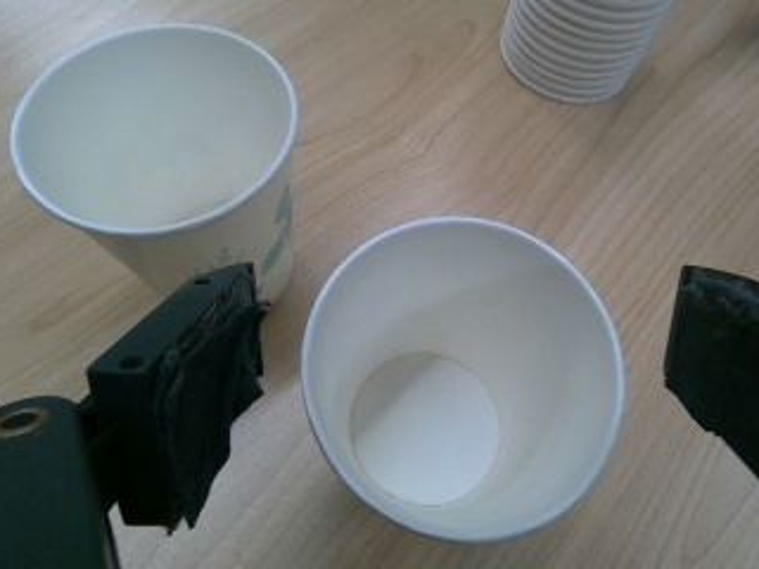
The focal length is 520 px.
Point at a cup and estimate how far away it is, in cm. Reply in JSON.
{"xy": [155, 124], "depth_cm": 17.0}
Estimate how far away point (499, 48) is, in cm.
27.6
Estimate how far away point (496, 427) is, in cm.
18.4
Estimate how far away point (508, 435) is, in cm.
17.5
